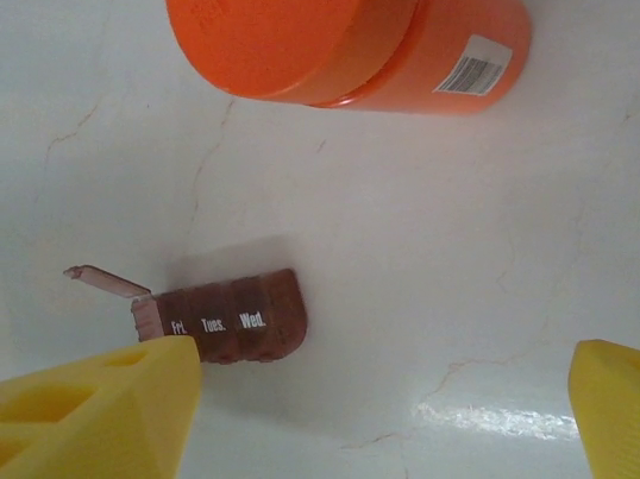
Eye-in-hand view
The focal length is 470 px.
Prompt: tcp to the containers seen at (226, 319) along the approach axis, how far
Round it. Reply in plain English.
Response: The forward distance from the fingertips along the approach axis to the containers seen at (226, 319) is 4 in.

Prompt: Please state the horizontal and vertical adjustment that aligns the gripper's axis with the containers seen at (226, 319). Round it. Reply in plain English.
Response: The alignment correction needed for the containers seen at (226, 319) in the tool frame is 3 in left and 3 in down.

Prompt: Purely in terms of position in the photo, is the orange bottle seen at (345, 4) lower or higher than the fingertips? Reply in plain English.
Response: In the photo, the orange bottle seen at (345, 4) appears higher than the fingertips.

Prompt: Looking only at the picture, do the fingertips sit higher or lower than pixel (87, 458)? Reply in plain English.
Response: In the picture, the fingertips appear higher than pixel (87, 458).

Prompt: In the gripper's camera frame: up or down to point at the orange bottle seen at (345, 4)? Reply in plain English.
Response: From the wrist cam's viewpoint, getting the tool on the orange bottle seen at (345, 4) means going up.

